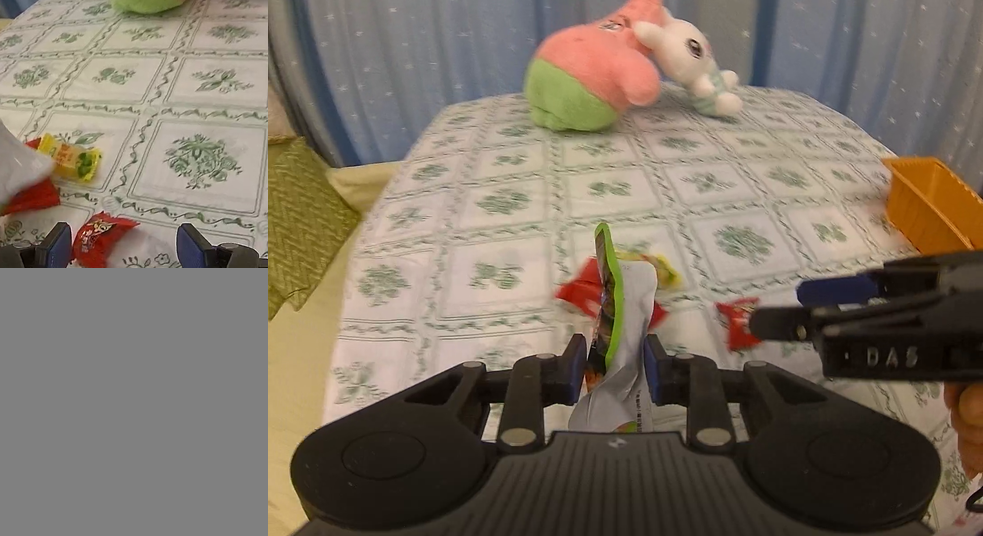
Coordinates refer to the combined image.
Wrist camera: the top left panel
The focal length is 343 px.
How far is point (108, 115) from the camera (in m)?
0.27
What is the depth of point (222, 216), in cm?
18.6
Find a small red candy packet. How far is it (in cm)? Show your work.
Position in the image: (99, 239)
Edge pixels: (80, 265), (116, 216)
Size in the image = √((116 − 80)² + (265 − 216)²) = 61 px
Real size ≈ 3.5 cm
Distance from the camera = focal length × real size ÷ size in the image = 343 × 3.5 ÷ 61 = 19.7 cm
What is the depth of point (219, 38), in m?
0.32
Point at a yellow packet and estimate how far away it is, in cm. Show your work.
Position in the image: (74, 157)
Edge pixels: (61, 176), (71, 144)
Size in the image = √((71 − 61)² + (176 − 144)²) = 34 px
Real size ≈ 2.3 cm
Distance from the camera = focal length × real size ÷ size in the image = 343 × 2.3 ÷ 34 = 23.2 cm
